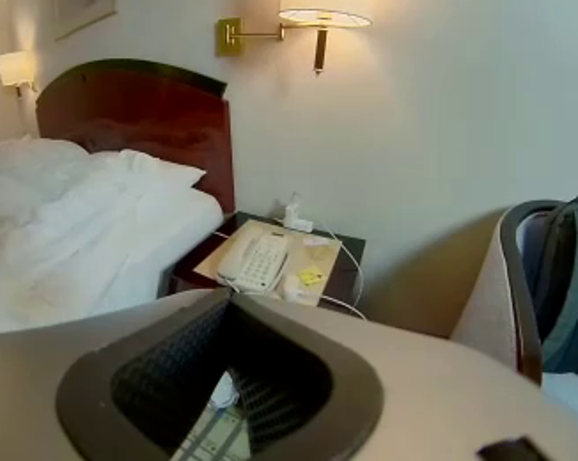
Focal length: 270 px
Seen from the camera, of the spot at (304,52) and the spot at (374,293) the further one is the spot at (374,293).
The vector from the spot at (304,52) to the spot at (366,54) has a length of 19.2 centimetres.
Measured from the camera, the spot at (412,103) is 70.7 centimetres away.
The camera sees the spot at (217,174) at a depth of 104.7 centimetres.
